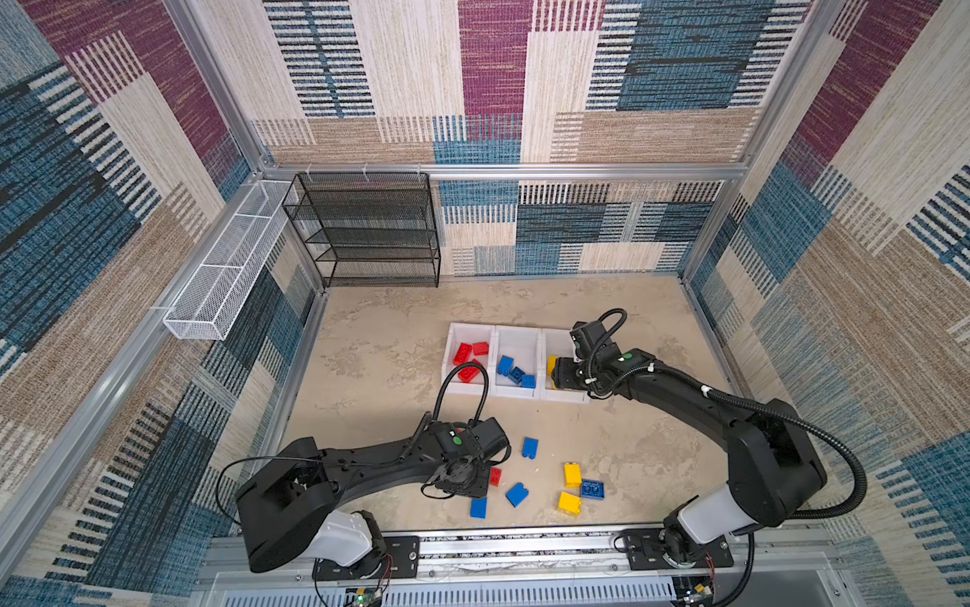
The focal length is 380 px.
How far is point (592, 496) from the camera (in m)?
0.80
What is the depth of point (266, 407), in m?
0.97
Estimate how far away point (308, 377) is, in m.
1.02
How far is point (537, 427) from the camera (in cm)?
94.0
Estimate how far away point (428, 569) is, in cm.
73.8
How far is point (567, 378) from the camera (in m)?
0.81
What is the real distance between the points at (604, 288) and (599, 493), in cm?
61.7
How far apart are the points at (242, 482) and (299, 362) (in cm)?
33.4
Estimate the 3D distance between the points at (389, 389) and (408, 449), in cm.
47.1
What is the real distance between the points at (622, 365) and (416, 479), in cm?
37.2
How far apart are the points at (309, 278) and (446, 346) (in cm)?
55.4
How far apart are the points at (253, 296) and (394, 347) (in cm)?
36.5
